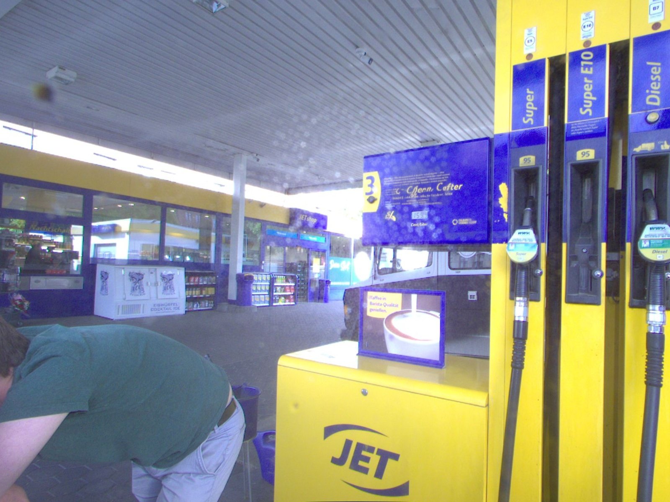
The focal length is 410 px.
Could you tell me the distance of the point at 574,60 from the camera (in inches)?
42.2

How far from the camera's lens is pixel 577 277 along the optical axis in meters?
1.21

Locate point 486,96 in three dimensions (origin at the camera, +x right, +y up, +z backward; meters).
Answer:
(0.45, 0.43, -1.17)

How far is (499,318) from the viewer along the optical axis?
4996 mm

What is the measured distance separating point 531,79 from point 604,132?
0.24 m

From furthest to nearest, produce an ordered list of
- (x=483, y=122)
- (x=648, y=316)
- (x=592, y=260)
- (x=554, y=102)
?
(x=648, y=316) → (x=554, y=102) → (x=483, y=122) → (x=592, y=260)

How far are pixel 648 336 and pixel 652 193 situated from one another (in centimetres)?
355

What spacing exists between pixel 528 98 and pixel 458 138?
23 centimetres

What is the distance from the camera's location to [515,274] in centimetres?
126

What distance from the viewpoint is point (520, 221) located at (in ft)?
4.19

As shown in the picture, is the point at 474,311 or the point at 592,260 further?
the point at 474,311

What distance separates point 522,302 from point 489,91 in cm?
424

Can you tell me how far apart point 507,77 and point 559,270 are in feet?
1.84

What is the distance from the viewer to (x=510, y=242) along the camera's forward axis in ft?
3.73

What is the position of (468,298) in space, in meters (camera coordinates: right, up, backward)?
(1.78, -0.59, -5.17)

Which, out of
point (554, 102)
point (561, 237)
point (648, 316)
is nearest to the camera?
point (561, 237)

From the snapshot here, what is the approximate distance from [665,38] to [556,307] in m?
4.16

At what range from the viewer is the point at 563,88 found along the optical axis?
1086mm

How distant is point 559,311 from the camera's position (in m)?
4.58

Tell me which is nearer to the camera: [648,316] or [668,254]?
[668,254]

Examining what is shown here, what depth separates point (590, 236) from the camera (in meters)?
1.16

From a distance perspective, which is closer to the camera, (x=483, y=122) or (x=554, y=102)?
(x=483, y=122)

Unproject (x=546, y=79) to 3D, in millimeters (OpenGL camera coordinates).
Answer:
(692, 527, -1283)
